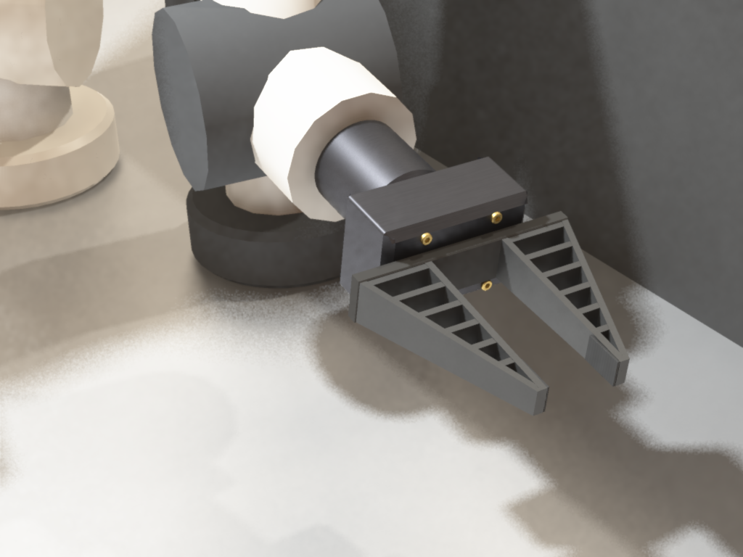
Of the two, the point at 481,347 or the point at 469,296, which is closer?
the point at 481,347

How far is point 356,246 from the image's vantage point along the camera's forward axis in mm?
748

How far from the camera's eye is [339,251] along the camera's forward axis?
3.292ft

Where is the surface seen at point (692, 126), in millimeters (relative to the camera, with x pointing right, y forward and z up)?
(158, 909, 75)

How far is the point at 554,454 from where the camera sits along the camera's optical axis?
86.3cm

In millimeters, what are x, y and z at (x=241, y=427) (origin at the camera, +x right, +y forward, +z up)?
(-63, 896, -72)

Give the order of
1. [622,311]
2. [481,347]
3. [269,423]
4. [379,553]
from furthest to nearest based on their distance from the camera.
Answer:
[622,311] → [269,423] → [379,553] → [481,347]

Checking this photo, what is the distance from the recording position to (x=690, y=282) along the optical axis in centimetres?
95.2

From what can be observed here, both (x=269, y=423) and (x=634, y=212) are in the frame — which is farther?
(x=634, y=212)

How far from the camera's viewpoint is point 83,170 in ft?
3.65

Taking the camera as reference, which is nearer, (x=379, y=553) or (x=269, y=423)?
(x=379, y=553)

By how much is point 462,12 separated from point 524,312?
189 millimetres

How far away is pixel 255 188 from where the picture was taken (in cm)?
100.3

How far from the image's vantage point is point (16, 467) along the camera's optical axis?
878 mm

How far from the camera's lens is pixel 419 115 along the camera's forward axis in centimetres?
113.3

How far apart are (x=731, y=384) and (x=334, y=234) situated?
229 millimetres

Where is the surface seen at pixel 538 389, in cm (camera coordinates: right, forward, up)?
(6.2, 68.4, -4.1)

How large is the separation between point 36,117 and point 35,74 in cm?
3.8

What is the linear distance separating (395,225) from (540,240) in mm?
67

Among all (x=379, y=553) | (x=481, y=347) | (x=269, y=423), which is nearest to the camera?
(x=481, y=347)

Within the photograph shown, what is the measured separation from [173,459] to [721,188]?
0.974 feet

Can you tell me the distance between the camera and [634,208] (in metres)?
0.97

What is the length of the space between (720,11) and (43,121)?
1.434 feet
